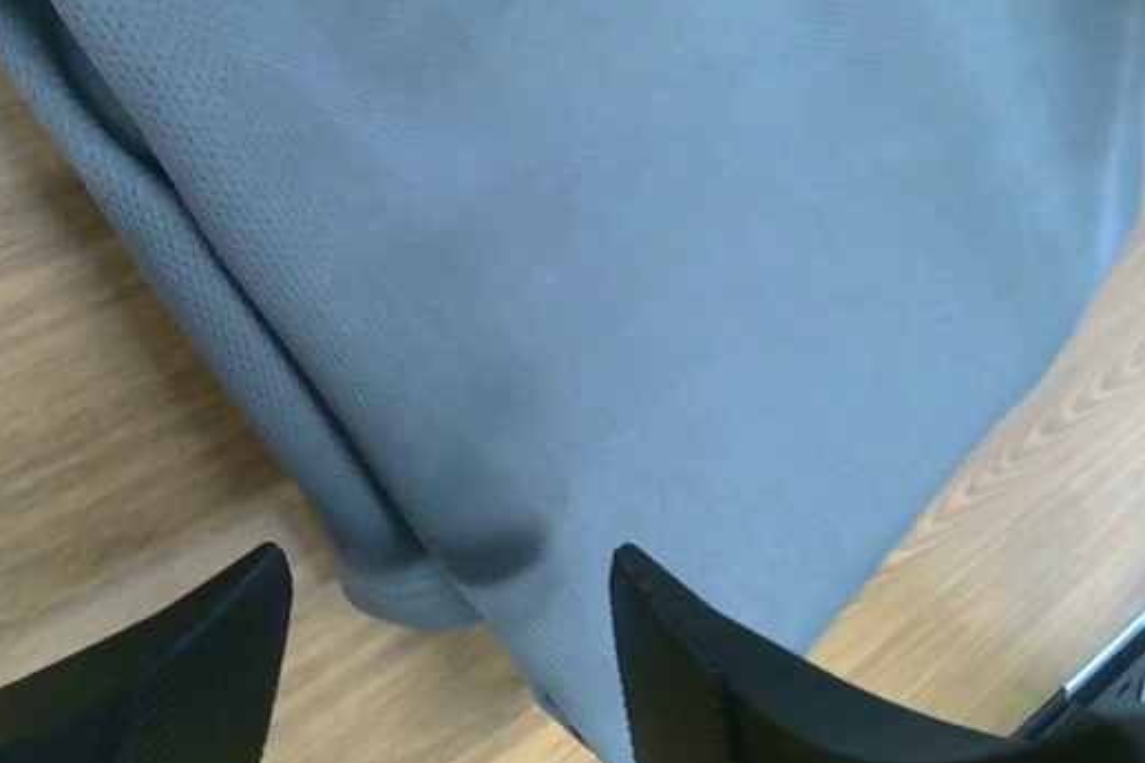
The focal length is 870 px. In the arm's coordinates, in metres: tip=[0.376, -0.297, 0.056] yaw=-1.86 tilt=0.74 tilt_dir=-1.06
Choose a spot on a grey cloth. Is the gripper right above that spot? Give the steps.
Grey cloth: at (586, 233)
Spot straight below the gripper: (427, 549)
Gap right in the picture ≈ 0.037 m
Gap up in the picture ≈ 0.052 m
Picture right, in the arm's axes = (cos(yaw), sin(yaw)) = (cos(-1.86), sin(-1.86)) = (-0.285, -0.958)
Picture up, in the arm's axes = (-sin(yaw), cos(yaw)) = (0.958, -0.285)
Move = gap right × picture right + gap up × picture up = 0.037 × (-0.285, -0.958) + 0.052 × (0.958, -0.285) = (0.039, -0.050) m
New position = tip + move = (0.376, -0.297) + (0.039, -0.050) = (0.415, -0.347) m
Length of the move = √(0.039² + (-0.050)²) = 0.063 m
Lined up (within 0.02 m)? 0.063 ≥ 0.02, so no
